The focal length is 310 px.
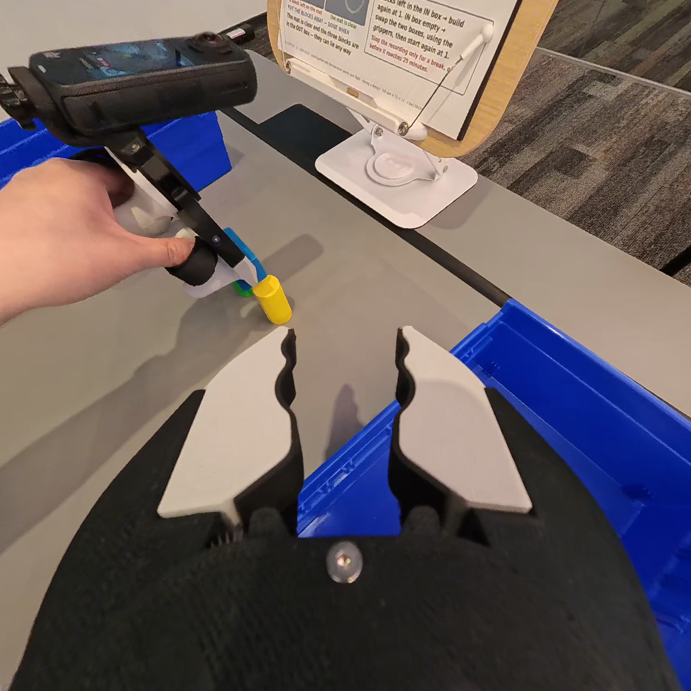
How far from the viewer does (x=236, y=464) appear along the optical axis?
0.071 metres

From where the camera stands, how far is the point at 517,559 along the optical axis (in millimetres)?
53

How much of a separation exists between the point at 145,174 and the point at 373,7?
0.934 ft

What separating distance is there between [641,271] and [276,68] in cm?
77.4

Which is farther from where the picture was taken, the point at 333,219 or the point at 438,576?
the point at 333,219

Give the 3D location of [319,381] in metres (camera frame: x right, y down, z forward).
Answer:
(-0.029, 0.042, 0.347)

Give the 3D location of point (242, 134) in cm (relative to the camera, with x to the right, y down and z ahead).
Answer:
(-18.8, -38.5, 56.8)

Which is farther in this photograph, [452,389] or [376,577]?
[452,389]

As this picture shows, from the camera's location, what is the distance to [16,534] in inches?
11.90

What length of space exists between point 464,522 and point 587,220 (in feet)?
5.753

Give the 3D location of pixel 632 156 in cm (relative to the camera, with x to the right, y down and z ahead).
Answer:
(141.5, -92.8, 150.6)

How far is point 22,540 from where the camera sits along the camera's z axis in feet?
0.982

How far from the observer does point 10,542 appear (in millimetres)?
299

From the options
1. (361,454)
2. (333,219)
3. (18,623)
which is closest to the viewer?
(361,454)

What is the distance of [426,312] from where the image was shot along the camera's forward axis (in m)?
0.376

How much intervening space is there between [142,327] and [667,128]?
252.1cm

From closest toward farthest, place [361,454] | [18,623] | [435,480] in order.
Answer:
[435,480] → [361,454] → [18,623]

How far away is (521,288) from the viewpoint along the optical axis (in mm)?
381

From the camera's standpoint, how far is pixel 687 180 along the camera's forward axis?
1407 mm

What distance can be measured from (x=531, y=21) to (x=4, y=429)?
63.2 cm

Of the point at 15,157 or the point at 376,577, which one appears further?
the point at 15,157

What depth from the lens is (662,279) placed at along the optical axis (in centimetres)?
37.0

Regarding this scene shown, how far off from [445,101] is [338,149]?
27.9cm
